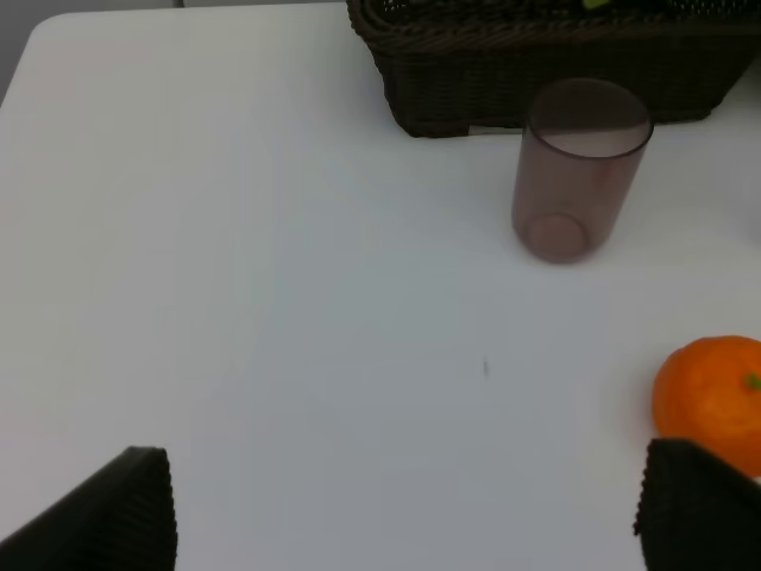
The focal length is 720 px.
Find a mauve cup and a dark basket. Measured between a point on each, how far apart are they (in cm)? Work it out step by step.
Mauve cup: pixel (587, 131), depth ≈ 40.7 cm
Dark basket: pixel (464, 64), depth ≈ 46.9 cm
Difference in the image plane ≈ 8.3 cm
Depth difference = 46.9 - 40.7 = 6.2 cm
Straight-line distance = sqrt(difference in the image plane^2 + depth difference^2) = sqrt(8.3^2 + 6.2^2) = 10.4 cm
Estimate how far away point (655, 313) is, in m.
0.45
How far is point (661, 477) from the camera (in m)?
0.10
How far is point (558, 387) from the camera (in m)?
0.41
